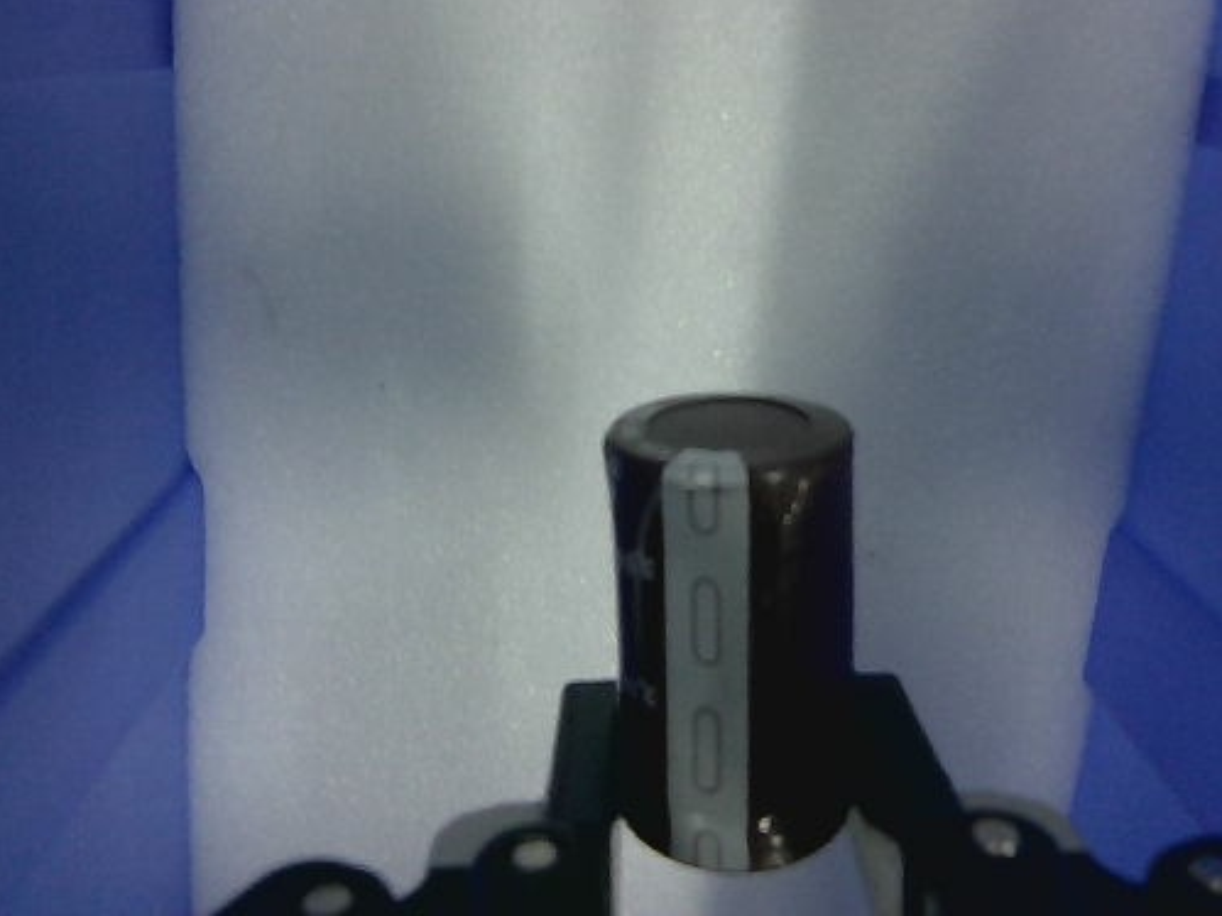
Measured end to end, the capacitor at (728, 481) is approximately 5.7 centimetres.
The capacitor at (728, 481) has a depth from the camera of 12.5 centimetres.
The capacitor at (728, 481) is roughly 2.8 centimetres across.
